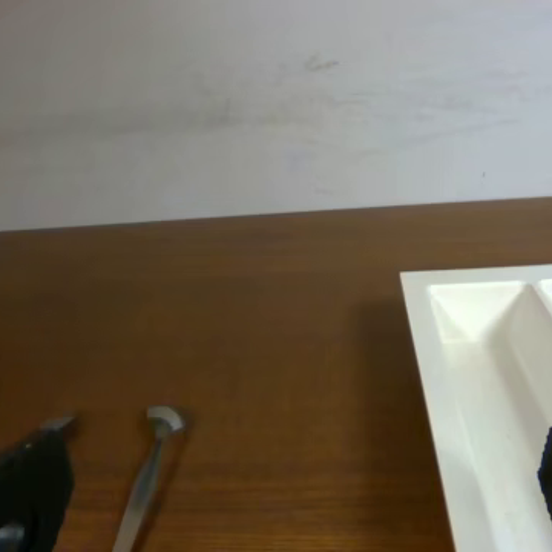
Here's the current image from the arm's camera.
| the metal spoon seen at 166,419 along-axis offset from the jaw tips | 19 cm |
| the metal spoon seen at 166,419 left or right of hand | left |
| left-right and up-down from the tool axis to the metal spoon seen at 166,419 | 10 cm left, 16 cm down |
